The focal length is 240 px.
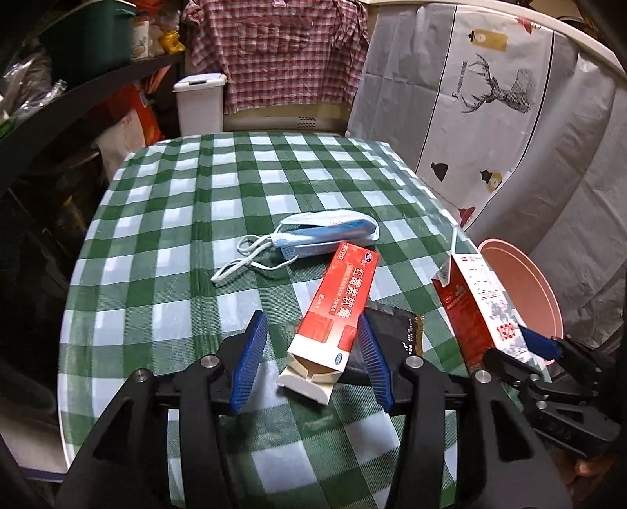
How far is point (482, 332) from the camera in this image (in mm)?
151

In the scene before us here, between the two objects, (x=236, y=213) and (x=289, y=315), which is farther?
(x=236, y=213)

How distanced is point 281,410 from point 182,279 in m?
0.13

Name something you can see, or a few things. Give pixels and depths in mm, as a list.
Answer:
- red box [339, 309]: 150 mm

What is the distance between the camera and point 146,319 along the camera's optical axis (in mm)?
145

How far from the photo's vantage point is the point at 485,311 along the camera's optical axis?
0.510 ft

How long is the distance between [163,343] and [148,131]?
708mm

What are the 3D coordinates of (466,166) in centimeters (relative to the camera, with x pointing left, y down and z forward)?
(-41.8, -24.1, 53.2)

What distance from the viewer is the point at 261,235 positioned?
0.22 m

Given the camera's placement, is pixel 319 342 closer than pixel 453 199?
Yes

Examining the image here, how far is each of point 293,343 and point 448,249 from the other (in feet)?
0.71

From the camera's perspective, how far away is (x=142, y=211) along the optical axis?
0.21m

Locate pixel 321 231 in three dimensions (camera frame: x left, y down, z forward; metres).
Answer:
(-0.006, -0.019, 0.194)

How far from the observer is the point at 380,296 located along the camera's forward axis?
198 millimetres

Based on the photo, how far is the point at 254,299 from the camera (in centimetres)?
17.6

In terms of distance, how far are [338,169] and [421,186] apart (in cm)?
13.8

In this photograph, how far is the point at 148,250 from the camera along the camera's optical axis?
7.28 inches

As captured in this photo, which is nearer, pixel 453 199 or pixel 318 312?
pixel 318 312
